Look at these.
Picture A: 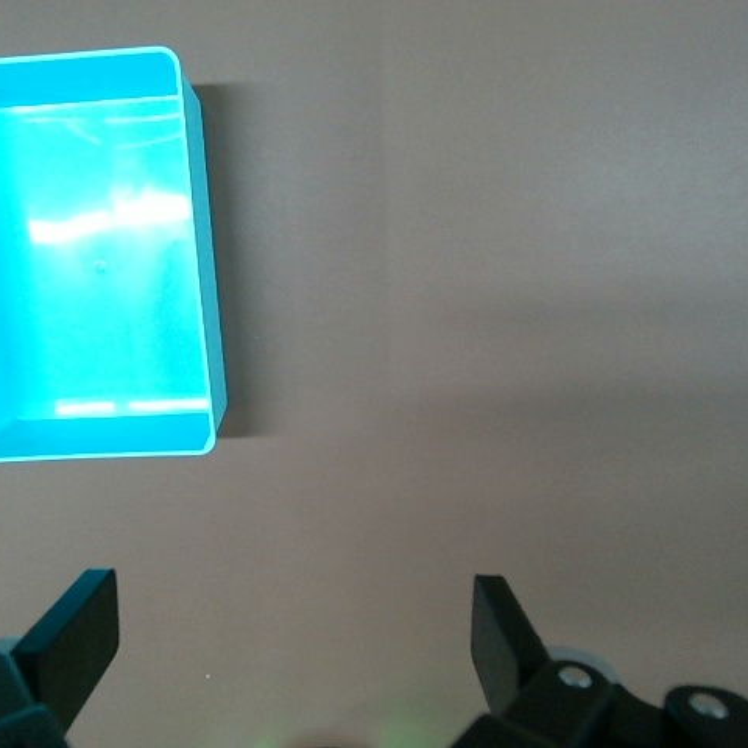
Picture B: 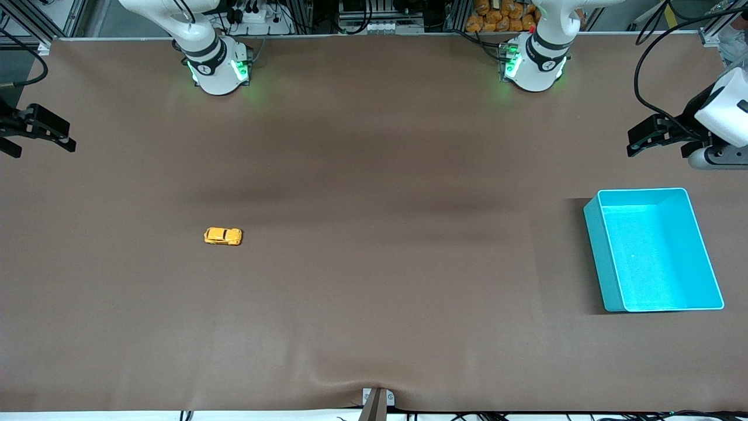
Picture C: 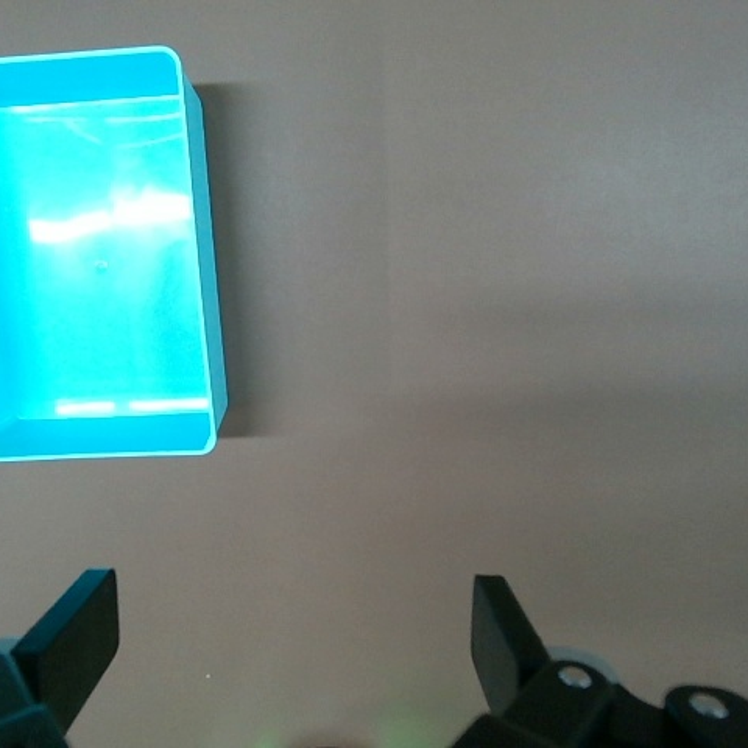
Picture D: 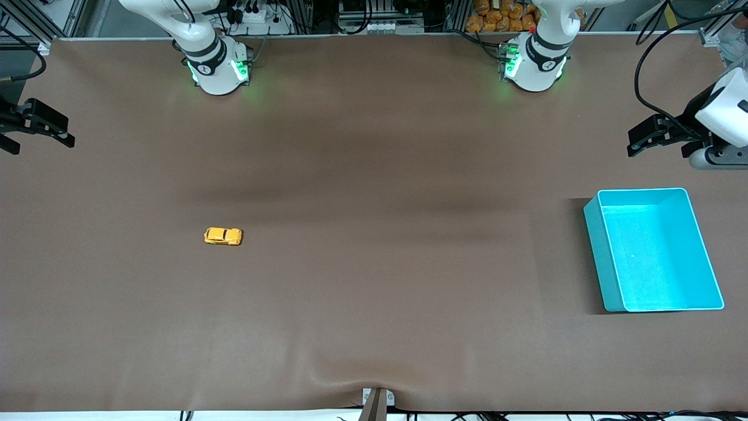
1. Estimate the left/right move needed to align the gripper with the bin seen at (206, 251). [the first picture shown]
For the bin seen at (206, 251): 104 mm to the left.
